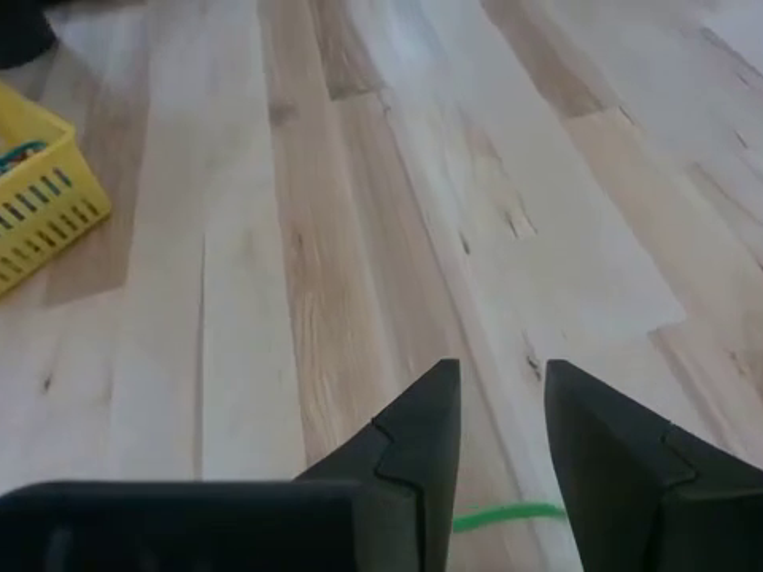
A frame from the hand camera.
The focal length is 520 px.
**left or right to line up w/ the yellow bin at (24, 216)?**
Left

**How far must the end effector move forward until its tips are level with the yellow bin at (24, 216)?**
About 17 cm

